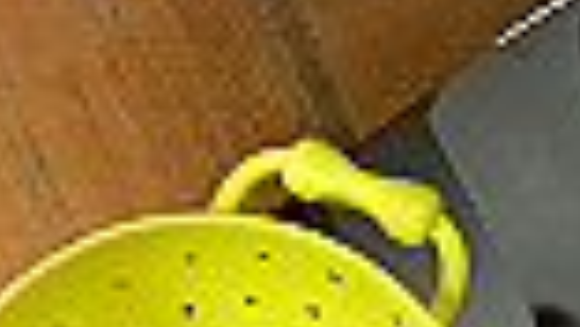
Q: Depth to the surface at x=145, y=92, please.
a. 25 inches
b. 43 inches
A: b
Q: Depth to the surface at x=48, y=234, please.
a. 103 inches
b. 52 inches
A: b
Q: Depth to the surface at x=189, y=11, please.
a. 39 inches
b. 134 inches
c. 89 inches
d. 59 inches
A: a
Q: Depth to the surface at x=26, y=18, please.
a. 130 inches
b. 215 inches
c. 48 inches
d. 79 inches
A: c
Q: Depth to the surface at x=70, y=85, please.
a. 33 inches
b. 47 inches
A: b
